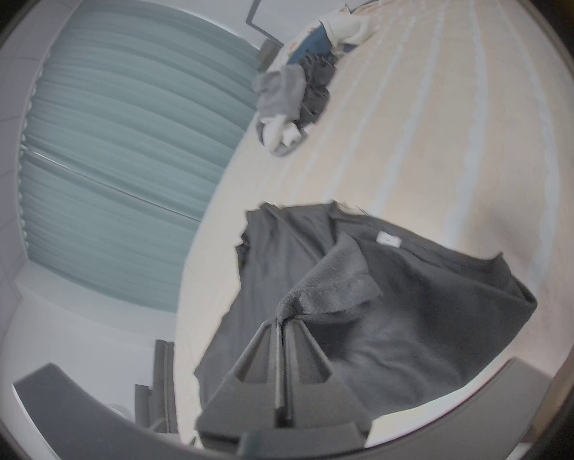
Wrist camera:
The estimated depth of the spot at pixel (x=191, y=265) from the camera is 105.2 cm.
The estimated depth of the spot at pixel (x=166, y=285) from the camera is 185.3 cm.
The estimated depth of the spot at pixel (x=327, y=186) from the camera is 23.3 cm.
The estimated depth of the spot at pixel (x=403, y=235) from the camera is 12.9 cm.
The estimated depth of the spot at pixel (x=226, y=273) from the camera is 43.1 cm.
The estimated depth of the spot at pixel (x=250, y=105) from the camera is 127.9 cm.
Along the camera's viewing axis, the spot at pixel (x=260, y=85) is 31.6 cm out.
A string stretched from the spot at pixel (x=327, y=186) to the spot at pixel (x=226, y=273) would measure 34.9 cm.
